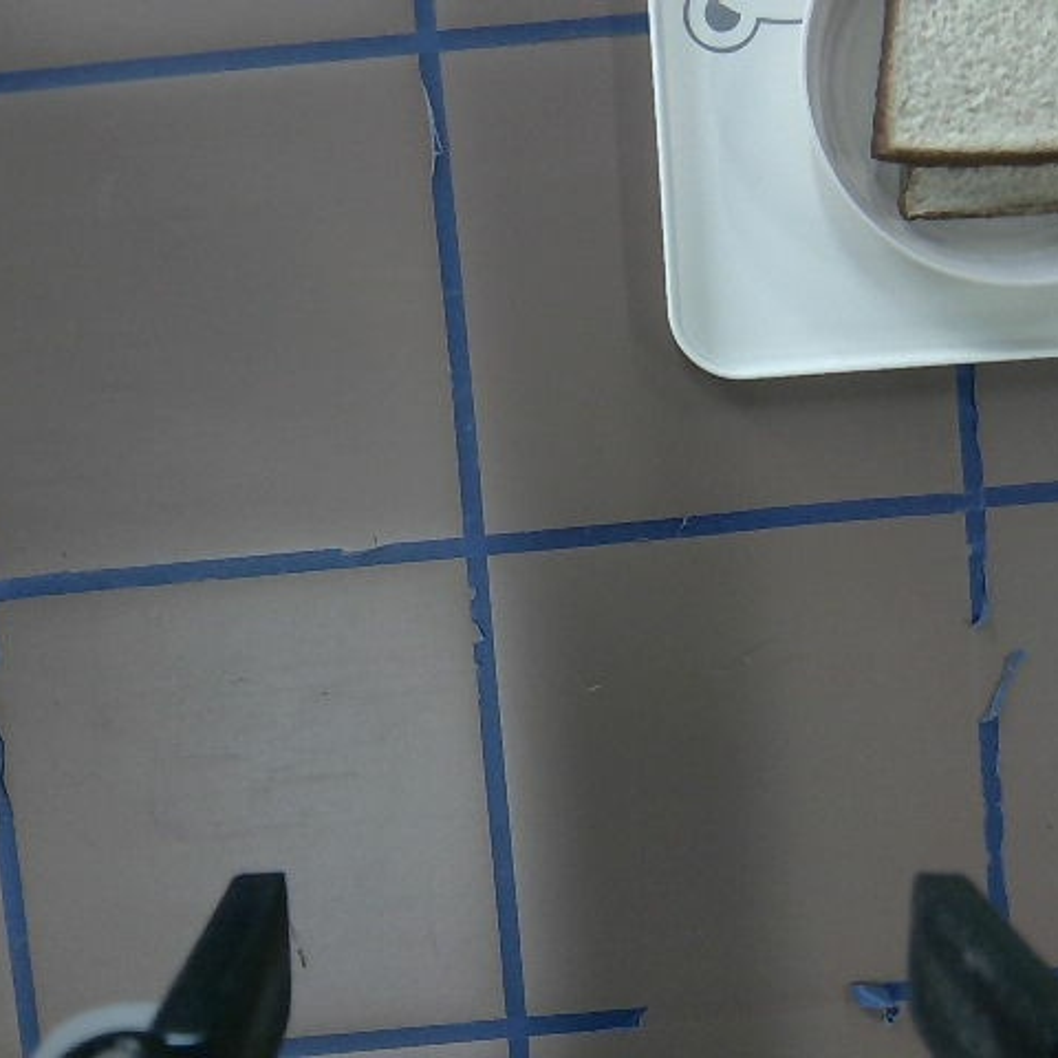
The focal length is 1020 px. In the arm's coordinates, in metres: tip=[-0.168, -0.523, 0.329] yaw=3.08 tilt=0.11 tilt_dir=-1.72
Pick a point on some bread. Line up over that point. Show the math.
Bread: at (988, 82)
Going straight down, the gripper lands at: (539, 650)
Gap right in the picture ≈ 0.200 m
Gap up in the picture ≈ 0.249 m
Picture right, in the arm's axes = (cos(yaw), sin(yaw)) = (cos(3.08), sin(3.08)) = (-0.998, 0.062)
Picture up, in the arm's axes = (-sin(yaw), cos(yaw)) = (-0.062, -0.998)
Move = gap right * picture right + gap up * picture up = 0.200 * (-0.998, 0.062) + 0.249 * (-0.062, -0.998) = (-0.215, -0.236) m
Target = tip + move = (-0.168, -0.523) + (-0.215, -0.236) = (-0.383, -0.759) m
Distance to move = sqrt((-0.215)^2 + (-0.236)^2) = 0.319 m
Lined up before moving (within 0.02 m)? 0.319 >= 0.02, so no
